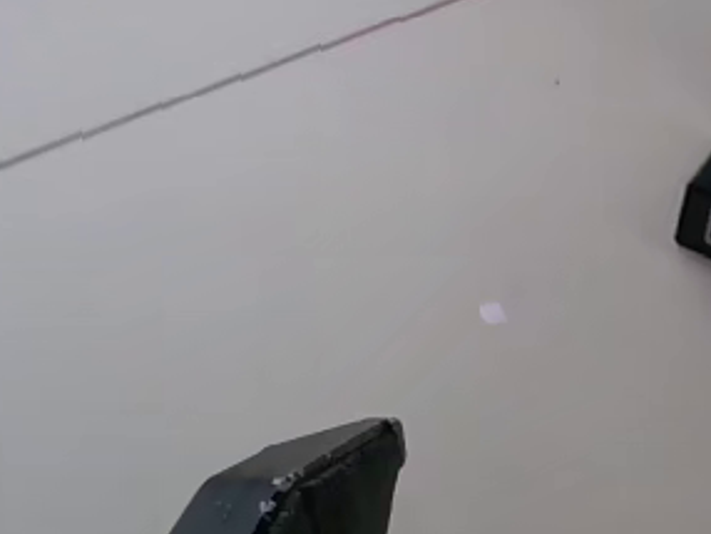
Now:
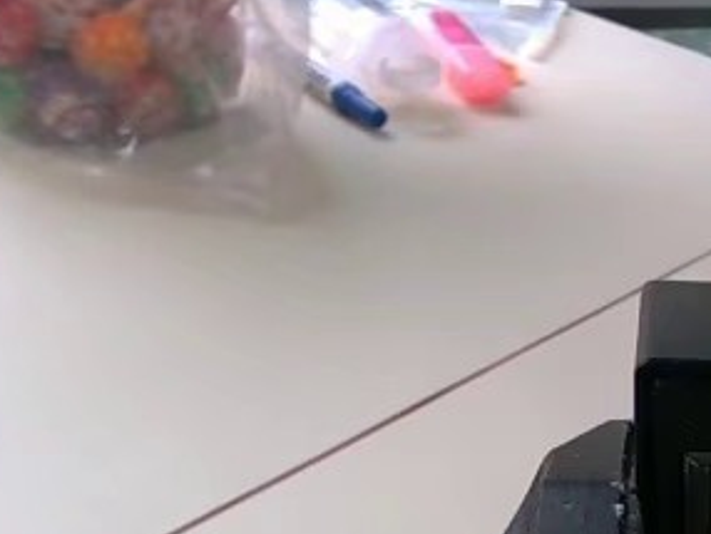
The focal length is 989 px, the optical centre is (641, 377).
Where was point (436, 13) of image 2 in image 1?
out of view
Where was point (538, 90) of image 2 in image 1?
out of view
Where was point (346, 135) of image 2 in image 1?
out of view
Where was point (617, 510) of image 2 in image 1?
on the gripper
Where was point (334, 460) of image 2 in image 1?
out of view
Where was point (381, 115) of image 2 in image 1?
out of view
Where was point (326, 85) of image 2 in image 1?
out of view
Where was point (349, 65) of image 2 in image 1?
out of view
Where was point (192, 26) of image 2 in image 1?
out of view
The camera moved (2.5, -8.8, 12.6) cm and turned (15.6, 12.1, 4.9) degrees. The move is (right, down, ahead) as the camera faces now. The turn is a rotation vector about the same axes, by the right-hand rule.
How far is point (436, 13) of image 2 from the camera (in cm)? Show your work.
In image 1: out of view, so can't triangulate
Depth ≈ 54.7 cm
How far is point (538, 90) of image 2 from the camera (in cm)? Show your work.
In image 1: out of view, so can't triangulate
Depth ≈ 56.6 cm
